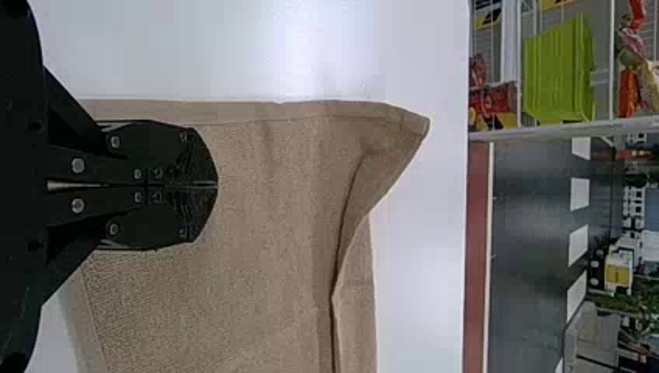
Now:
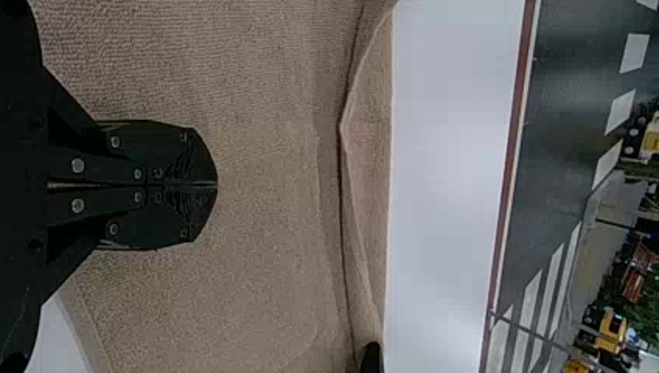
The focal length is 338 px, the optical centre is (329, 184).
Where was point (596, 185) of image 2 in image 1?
[570, 317]
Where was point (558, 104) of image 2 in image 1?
[521, 238]
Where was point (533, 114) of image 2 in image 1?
[499, 247]
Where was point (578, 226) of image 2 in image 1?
[561, 363]
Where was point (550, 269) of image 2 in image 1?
out of view
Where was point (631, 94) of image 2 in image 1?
[585, 229]
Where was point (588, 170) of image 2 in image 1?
[559, 301]
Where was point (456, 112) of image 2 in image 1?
[411, 294]
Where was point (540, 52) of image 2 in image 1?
[498, 192]
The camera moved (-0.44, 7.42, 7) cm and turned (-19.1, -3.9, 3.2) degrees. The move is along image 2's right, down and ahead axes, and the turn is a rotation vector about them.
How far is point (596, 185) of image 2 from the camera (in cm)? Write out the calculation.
In image 1: (570, 317)
Lens distortion: small
With the camera's turn undone = (570, 317) rotated by (19.1, 3.9, -3.2) degrees = (593, 188)
Shift in x = 593 - 596 = -3 px, too small to triangulate
Depth: about 580.7 cm
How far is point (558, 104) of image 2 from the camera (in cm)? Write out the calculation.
In image 1: (521, 238)
Lens distortion: small
With the camera's turn undone = (521, 238) rotated by (19.1, 3.9, -3.2) degrees = (554, 112)
Shift in y = 112 - 104 = 8 px, too small to triangulate
Depth: about 341.1 cm
